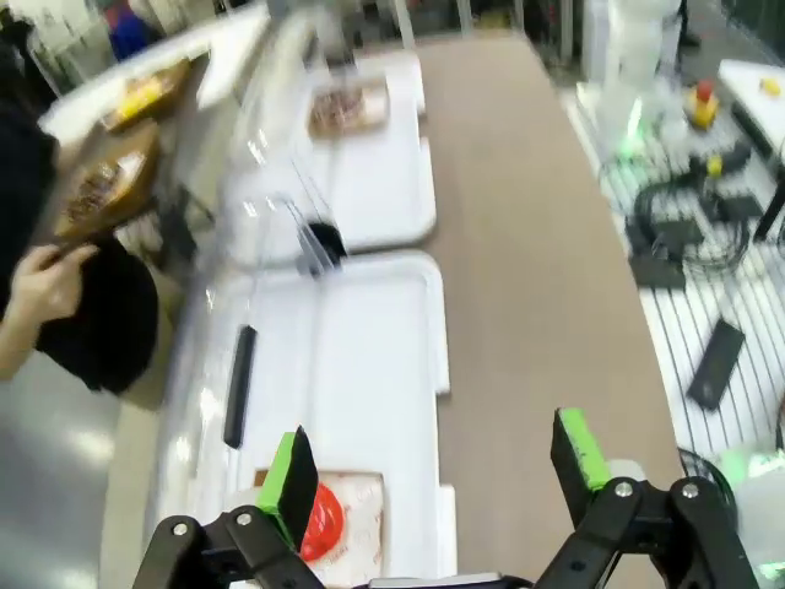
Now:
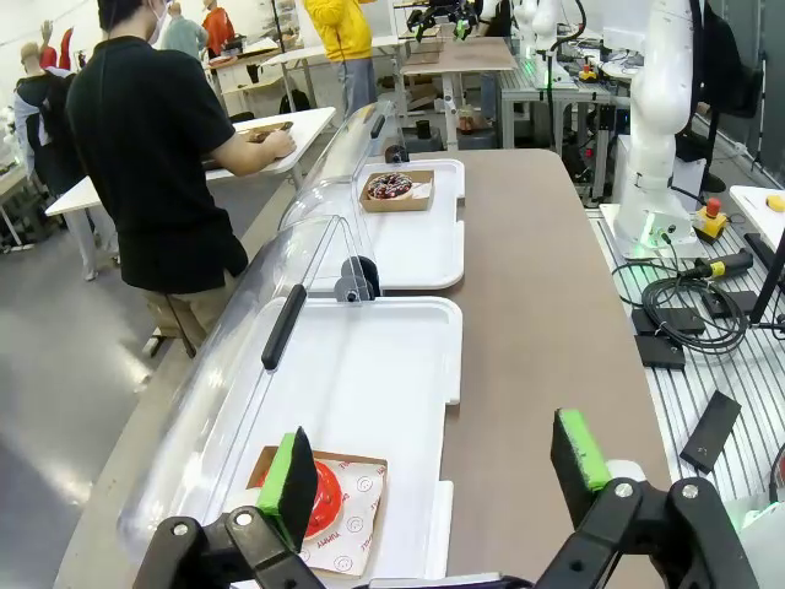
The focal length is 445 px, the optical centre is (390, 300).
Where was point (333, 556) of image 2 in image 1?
[345, 571]
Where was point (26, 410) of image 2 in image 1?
[27, 394]
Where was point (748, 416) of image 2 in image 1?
[753, 344]
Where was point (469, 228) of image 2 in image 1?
[435, 151]
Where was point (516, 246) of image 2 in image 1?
[493, 169]
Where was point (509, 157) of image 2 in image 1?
[471, 49]
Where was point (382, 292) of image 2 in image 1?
[348, 255]
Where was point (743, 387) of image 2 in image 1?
[748, 309]
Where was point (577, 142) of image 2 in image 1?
[538, 3]
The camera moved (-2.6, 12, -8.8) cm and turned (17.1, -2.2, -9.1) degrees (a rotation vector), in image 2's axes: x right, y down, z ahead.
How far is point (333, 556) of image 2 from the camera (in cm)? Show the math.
In image 1: (345, 571)
Lens distortion: too large to triangulate
Depth by eye: about 38.5 cm
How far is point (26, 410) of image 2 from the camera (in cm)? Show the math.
In image 1: (27, 394)
Lens distortion: too large to triangulate
Depth by eye: about 173.0 cm
